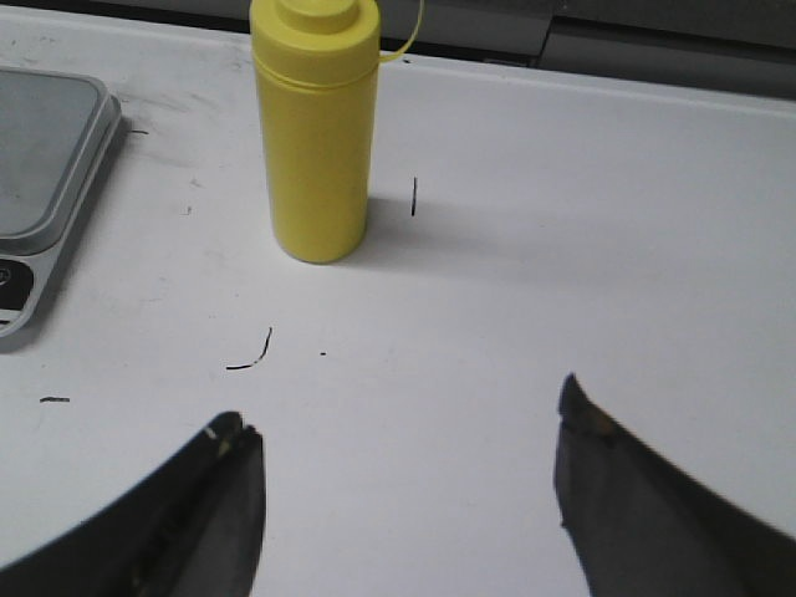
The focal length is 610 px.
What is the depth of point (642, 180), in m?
0.479
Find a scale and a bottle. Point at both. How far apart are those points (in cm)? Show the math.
Scale: pixel (59, 118), depth ≈ 40.4 cm
Bottle: pixel (314, 46), depth ≈ 27.3 cm
Gap in the image plane ≈ 18.4 cm
Depth gap = 40.4 - 27.3 = 13.1 cm
Total distance = √(gap in the image plane² + depth gap²) = √(18.4² + 13.1²) = 22.6 cm
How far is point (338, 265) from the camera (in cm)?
40.7
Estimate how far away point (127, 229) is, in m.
0.407
